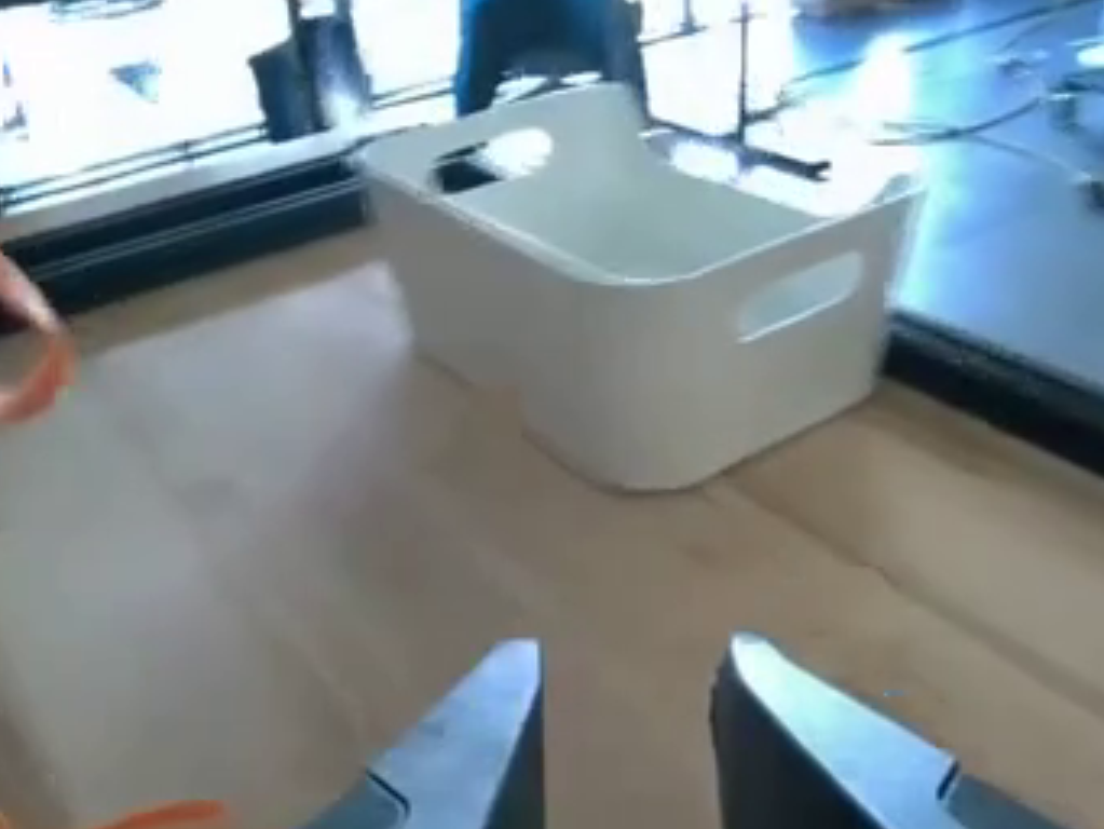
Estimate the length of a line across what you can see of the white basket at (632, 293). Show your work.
True size ≈ 20.4 cm
Edge pixels: (373, 204), (875, 377)
Size in pixels = sqrt((875 - 373)^2 + (377 - 204)^2) = 531 px
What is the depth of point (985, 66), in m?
3.736
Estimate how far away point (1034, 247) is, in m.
2.517
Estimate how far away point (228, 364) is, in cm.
46.2
